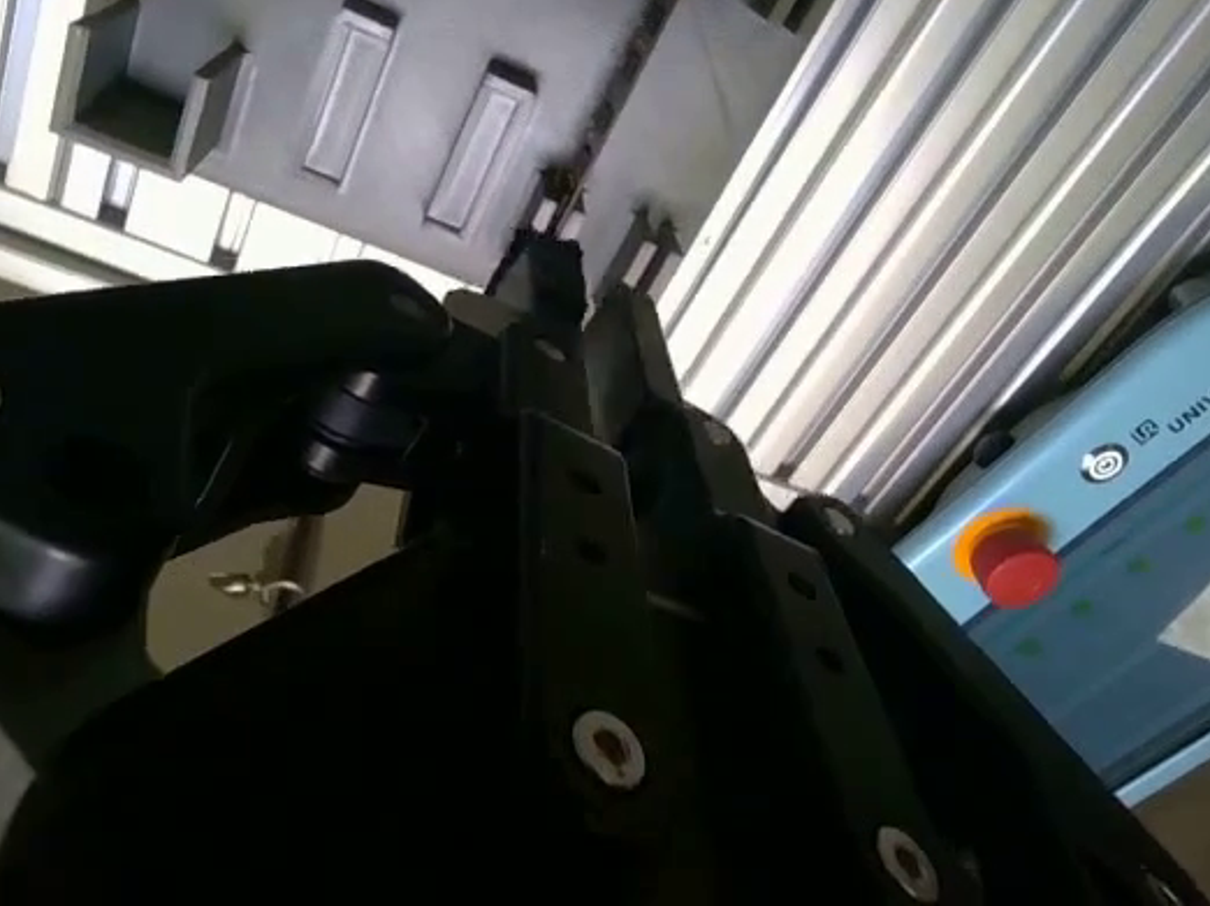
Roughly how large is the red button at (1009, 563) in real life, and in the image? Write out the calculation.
True size ≈ 3.0 cm
Opposite edges: (983, 538), (1043, 597)
Apparent size = √((1043 - 983)² + (597 - 538)²) = 84 px
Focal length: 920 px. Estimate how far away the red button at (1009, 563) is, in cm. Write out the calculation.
Depth = focal length × true size / apparent size = 920 × 3.0 / 84 = 32.9 cm
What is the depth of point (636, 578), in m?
0.082
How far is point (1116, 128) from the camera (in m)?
0.313
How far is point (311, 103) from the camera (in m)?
0.285
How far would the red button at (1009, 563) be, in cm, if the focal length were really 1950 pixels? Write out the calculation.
Depth = focal length × true size / apparent size = 1950 × 3.0 / 84 = 69.6 cm
